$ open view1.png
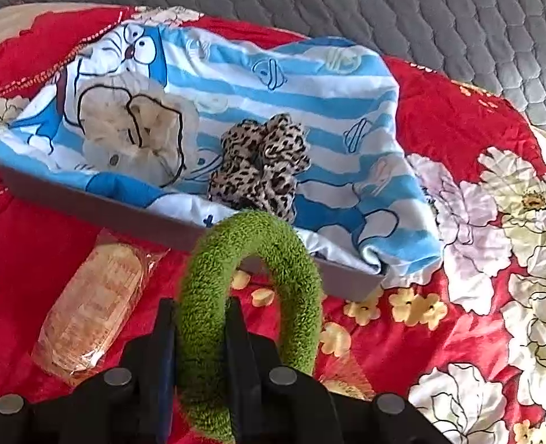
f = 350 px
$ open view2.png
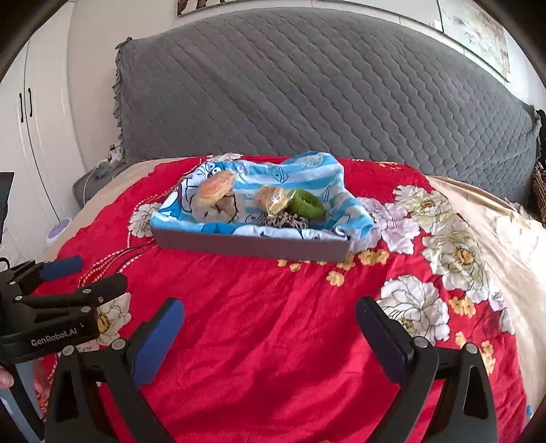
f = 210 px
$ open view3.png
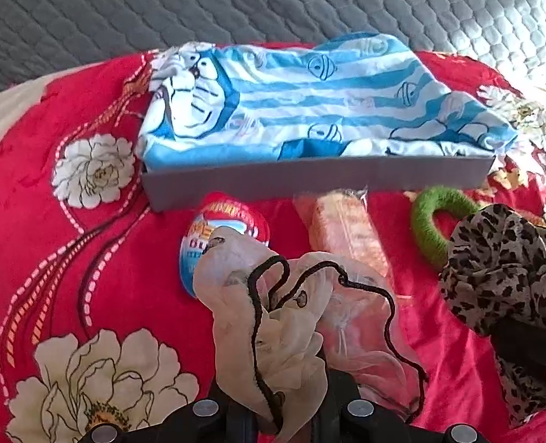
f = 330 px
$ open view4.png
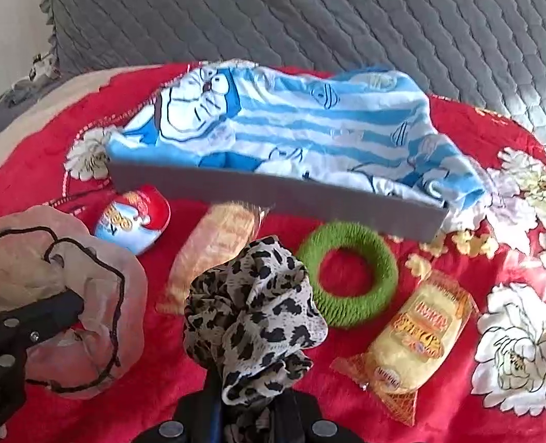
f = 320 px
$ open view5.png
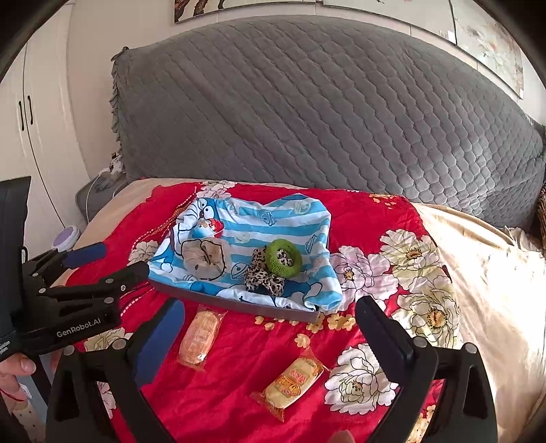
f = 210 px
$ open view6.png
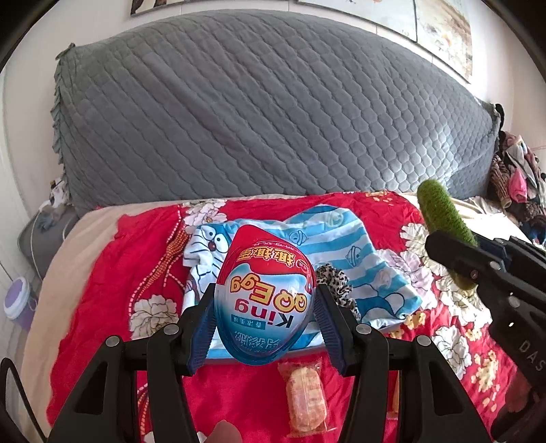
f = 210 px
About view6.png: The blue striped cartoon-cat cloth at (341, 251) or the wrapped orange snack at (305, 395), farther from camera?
The blue striped cartoon-cat cloth.
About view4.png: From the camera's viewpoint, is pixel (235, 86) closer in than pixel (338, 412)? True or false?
False.
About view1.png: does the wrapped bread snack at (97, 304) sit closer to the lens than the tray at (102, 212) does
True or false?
True.
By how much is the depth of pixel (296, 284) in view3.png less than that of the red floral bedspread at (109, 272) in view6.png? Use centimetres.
20.2 centimetres.
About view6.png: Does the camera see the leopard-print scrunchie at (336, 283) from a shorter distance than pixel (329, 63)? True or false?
True.
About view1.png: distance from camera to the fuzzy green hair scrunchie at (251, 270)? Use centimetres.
~23.0 centimetres.
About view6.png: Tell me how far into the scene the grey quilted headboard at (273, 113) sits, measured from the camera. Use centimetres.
~49.0 centimetres.
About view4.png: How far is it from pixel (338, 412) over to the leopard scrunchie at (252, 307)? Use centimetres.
~10.0 centimetres.
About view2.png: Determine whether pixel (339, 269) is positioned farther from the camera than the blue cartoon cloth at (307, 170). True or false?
False.
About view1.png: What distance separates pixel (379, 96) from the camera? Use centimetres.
~31.2 centimetres.
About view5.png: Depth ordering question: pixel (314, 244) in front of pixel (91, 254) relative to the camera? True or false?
False.
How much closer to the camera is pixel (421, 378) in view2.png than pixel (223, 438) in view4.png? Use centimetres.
2.8 centimetres.
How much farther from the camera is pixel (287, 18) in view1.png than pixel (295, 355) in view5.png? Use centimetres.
25.6 centimetres.
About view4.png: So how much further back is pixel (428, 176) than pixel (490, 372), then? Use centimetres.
~8.5 centimetres.
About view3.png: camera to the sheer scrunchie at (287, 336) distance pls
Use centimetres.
~8.9 centimetres.
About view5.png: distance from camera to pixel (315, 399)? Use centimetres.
~20.1 centimetres.
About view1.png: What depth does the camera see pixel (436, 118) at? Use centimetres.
~37.1 centimetres.
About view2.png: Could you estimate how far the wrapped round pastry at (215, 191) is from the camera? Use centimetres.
~31.4 centimetres.
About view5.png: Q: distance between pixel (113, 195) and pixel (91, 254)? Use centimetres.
~74.4 centimetres.
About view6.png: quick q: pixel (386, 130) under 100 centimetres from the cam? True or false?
True.
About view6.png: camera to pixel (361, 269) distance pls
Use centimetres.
~33.8 centimetres.
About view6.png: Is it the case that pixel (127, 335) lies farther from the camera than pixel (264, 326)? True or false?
True.
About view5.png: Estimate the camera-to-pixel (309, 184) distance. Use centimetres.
~63.8 centimetres.
